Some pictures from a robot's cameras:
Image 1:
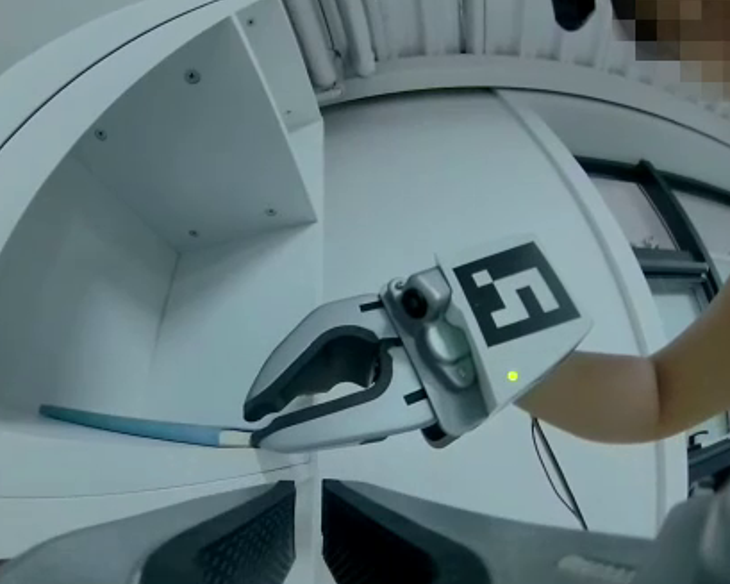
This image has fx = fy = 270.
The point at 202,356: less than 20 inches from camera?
yes
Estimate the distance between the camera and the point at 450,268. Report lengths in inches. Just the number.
6.3
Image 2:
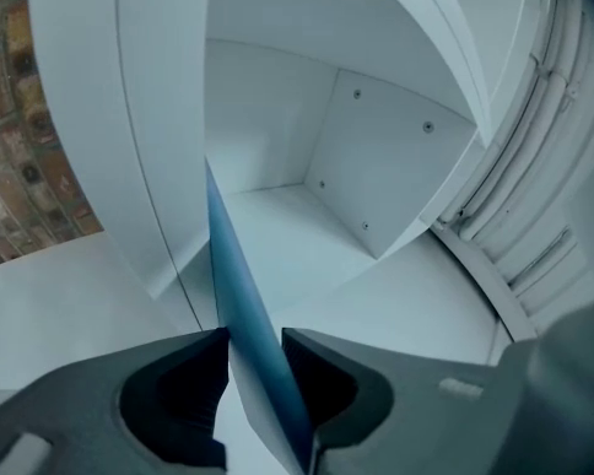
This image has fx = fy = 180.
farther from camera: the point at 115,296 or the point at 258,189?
point at 258,189
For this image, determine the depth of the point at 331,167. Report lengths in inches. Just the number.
14.2
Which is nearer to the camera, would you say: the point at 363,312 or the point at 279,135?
point at 279,135
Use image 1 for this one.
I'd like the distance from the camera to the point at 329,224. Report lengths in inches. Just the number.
32.5
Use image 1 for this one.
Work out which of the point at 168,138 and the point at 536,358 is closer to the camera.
point at 536,358
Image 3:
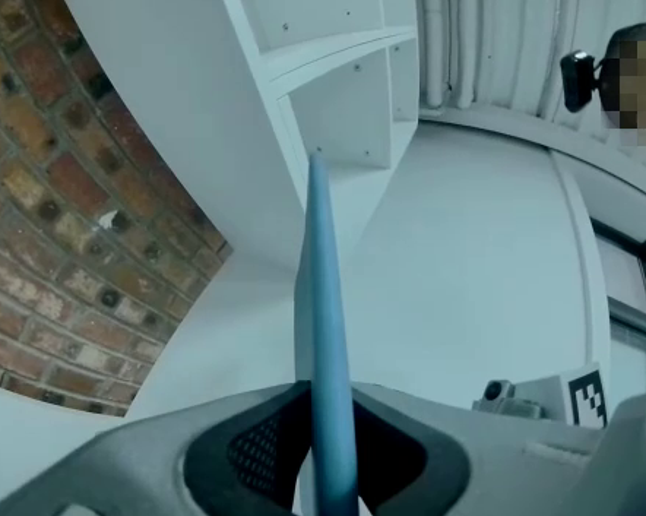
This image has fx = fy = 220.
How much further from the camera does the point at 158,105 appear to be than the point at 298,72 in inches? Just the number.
1.1
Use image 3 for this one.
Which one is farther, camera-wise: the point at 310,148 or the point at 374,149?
point at 310,148
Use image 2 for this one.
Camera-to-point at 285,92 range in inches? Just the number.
10.0
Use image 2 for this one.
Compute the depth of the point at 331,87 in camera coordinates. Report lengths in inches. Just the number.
11.4
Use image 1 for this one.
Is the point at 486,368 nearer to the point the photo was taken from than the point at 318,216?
yes
